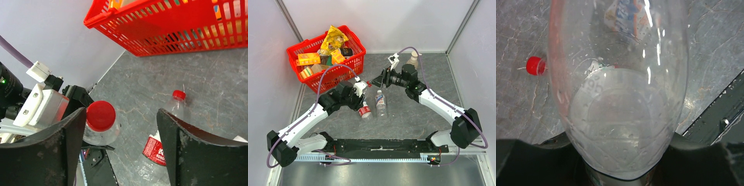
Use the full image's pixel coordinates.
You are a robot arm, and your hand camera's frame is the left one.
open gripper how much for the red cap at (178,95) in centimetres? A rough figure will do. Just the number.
3

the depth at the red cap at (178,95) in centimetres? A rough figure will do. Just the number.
38

